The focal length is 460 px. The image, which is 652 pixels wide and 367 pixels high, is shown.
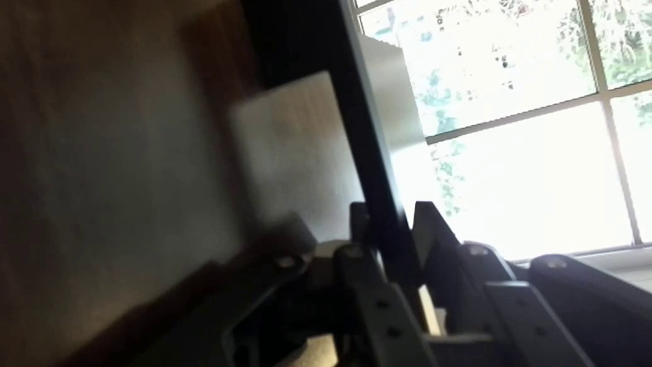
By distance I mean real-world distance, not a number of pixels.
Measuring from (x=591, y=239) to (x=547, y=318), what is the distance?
119.16 inches

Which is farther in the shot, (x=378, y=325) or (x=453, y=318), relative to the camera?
(x=453, y=318)

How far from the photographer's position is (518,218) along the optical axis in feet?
9.250

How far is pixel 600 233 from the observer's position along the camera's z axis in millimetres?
2703

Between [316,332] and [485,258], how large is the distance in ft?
0.162

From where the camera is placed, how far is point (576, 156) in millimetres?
2673

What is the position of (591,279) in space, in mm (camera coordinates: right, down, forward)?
(64, 23, 116)

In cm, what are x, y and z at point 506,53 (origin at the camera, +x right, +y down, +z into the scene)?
(102.5, -73.9, 267.8)

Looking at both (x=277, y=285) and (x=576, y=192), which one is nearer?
(x=277, y=285)

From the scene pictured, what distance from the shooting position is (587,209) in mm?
2701

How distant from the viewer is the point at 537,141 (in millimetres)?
2717

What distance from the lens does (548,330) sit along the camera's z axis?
9.1cm

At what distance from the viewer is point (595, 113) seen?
261.3 centimetres

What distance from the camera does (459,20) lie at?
2715 mm

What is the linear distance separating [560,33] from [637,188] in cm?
94.4

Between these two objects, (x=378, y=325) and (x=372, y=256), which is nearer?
(x=378, y=325)

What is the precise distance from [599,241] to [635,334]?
118.81 inches

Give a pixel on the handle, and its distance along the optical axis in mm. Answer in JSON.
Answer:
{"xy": [359, 115], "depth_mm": 156}
